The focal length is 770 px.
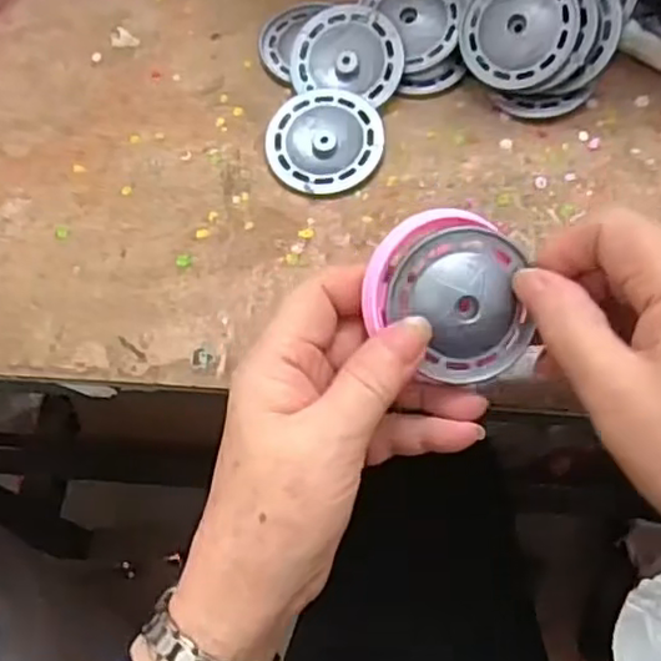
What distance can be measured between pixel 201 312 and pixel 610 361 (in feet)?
0.629

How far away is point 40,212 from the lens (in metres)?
0.397

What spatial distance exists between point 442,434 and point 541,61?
0.201m

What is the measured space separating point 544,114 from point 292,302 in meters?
0.194

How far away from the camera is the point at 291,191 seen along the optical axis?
1.272ft

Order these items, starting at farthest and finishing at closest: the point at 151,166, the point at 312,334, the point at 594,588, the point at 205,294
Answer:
the point at 594,588 → the point at 151,166 → the point at 205,294 → the point at 312,334

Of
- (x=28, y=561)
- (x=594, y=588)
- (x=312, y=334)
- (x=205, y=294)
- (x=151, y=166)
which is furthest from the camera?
(x=28, y=561)

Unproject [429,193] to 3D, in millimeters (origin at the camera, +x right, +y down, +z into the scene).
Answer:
(49, -67, 381)

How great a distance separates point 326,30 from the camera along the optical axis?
1.348 feet

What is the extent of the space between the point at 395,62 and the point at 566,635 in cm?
37.1

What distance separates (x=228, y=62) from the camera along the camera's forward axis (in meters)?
0.429

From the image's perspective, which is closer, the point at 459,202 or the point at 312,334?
the point at 312,334

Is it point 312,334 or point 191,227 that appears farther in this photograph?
point 191,227

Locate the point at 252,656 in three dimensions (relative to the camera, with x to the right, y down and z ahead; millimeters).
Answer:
(-27, 115, 264)

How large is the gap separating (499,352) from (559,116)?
166 mm

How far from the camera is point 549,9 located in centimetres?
37.9

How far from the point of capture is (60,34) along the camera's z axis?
1.481 feet

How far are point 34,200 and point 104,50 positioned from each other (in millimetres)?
100

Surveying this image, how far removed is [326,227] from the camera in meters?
0.377

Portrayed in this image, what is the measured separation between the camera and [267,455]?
0.254m

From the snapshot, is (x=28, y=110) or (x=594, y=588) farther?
(x=594, y=588)

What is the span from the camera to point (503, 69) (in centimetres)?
39.0

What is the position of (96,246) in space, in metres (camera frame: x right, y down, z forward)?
(-0.112, -0.040, 0.385)
